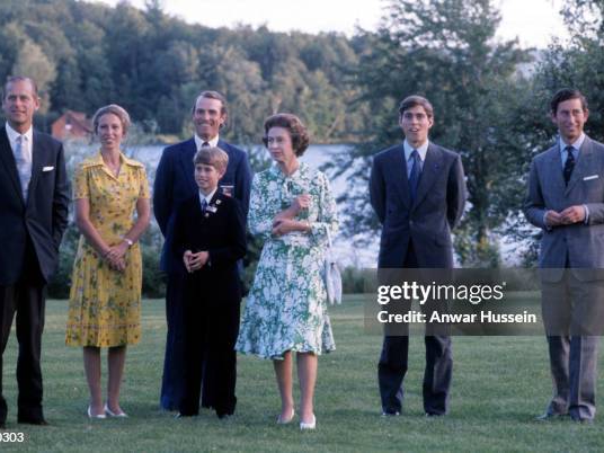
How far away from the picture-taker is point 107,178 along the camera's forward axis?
18.2 metres

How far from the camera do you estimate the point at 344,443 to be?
50.9 feet

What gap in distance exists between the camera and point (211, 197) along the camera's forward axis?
1794 centimetres

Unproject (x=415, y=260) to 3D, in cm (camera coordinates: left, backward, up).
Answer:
(-85, -1803, -26)

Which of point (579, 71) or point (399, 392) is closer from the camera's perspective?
point (399, 392)

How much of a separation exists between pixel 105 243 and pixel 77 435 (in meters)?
2.32

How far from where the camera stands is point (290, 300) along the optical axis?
55.9 ft

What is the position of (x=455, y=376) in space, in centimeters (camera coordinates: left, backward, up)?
(-141, -2209, -138)

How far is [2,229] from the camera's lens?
54.3 ft

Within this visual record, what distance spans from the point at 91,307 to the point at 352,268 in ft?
170

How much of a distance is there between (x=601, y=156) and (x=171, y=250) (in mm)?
3315

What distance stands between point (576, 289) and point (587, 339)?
1.39 ft

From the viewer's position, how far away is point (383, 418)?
17.6 m

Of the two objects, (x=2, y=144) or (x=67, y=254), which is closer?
(x=2, y=144)

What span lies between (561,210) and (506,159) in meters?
37.3

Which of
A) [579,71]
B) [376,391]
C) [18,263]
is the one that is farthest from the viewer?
[579,71]

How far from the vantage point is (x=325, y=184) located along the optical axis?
17.4m

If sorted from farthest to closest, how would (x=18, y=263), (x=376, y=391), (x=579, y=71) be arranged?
(x=579, y=71)
(x=376, y=391)
(x=18, y=263)

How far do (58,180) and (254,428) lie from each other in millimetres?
2342

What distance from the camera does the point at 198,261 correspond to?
58.0 ft

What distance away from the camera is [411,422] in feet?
56.4

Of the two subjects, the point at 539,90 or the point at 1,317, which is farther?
the point at 539,90

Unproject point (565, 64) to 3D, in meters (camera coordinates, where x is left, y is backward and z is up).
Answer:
(-5.67, -52.00, 3.49)
